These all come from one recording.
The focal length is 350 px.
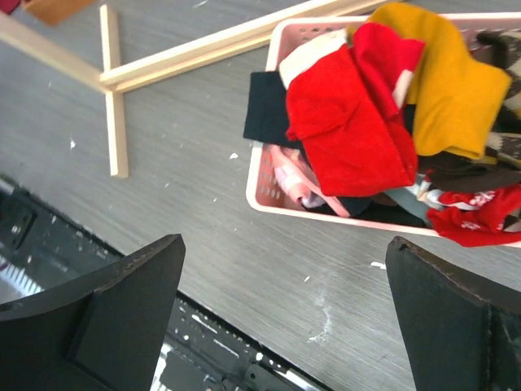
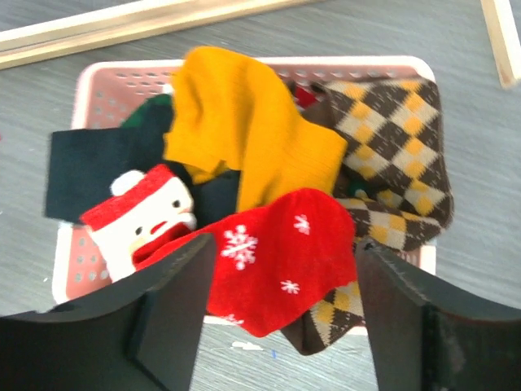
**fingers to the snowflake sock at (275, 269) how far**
7.3 centimeters.

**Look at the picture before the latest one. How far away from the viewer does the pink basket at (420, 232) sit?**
31.5 centimeters.

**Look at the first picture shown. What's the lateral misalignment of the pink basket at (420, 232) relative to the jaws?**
12.1 centimeters to the right.

